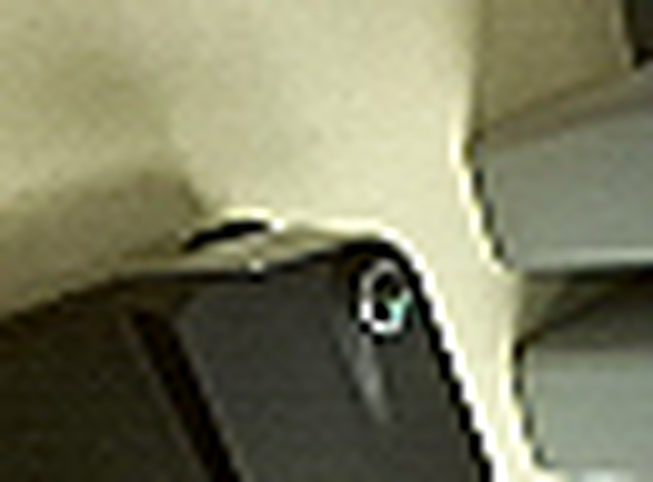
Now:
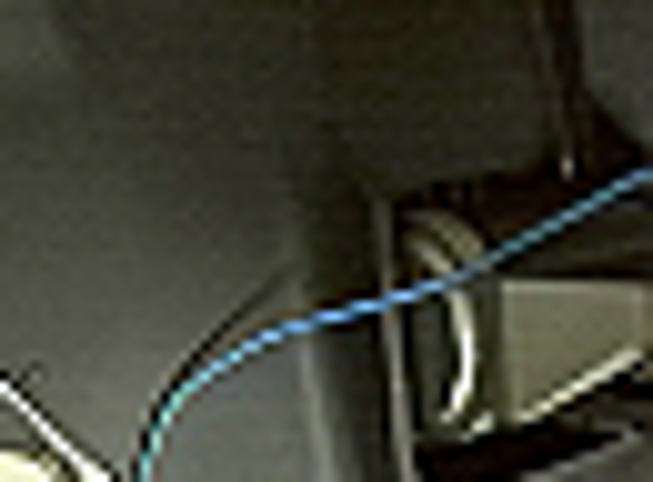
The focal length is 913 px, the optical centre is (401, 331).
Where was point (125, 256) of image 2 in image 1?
out of view
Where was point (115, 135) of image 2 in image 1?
out of view
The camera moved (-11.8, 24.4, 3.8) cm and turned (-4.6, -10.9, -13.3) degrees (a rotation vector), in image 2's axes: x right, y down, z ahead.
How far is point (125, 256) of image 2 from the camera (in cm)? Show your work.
Match in image 1: out of view, so can't triangulate
Depth by eye ≈ 45.6 cm
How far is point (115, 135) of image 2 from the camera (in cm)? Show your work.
Match in image 1: out of view, so can't triangulate
Depth by eye ≈ 45.3 cm
